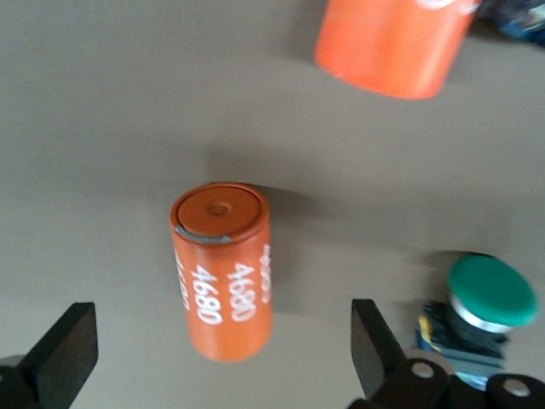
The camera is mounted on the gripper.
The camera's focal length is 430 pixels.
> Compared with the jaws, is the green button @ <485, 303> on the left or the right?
right
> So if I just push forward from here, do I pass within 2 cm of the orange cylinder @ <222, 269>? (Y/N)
Y
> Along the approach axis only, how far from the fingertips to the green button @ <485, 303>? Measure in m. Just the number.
0.028
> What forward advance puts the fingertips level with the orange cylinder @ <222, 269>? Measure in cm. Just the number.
2.5
